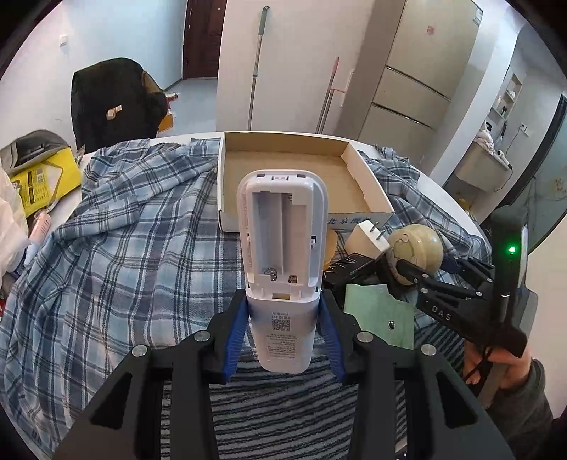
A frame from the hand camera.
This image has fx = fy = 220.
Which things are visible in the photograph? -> In view are a plaid cloth on a white table, an open rectangular box, a long white object, a flat green item, several black items, a yellow item and a person's hand.
is the camera less than 20 centimeters away from the point at column 282, row 262
(yes/no) -> Yes.
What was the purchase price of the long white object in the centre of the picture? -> The purchase price of that object cannot be determined from the photograph.
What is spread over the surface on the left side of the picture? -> A dark plaid cloth.
